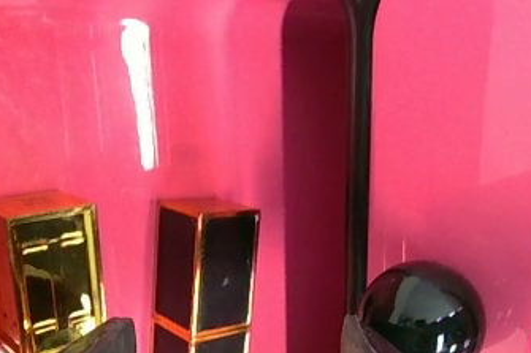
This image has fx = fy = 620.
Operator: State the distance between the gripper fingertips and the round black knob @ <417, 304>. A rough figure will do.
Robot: Estimated at 4 centimeters.
